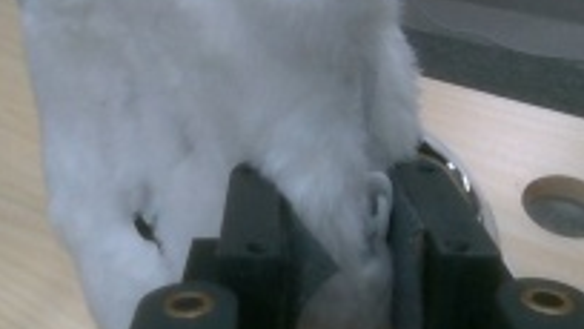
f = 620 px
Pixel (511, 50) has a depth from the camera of 157.4 centimeters.
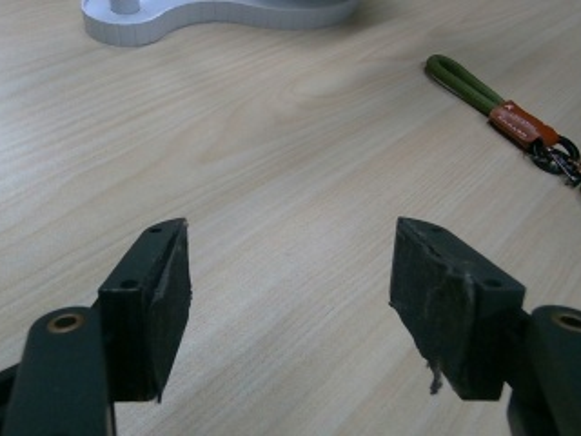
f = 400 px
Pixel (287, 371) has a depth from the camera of 14.7 centimeters.
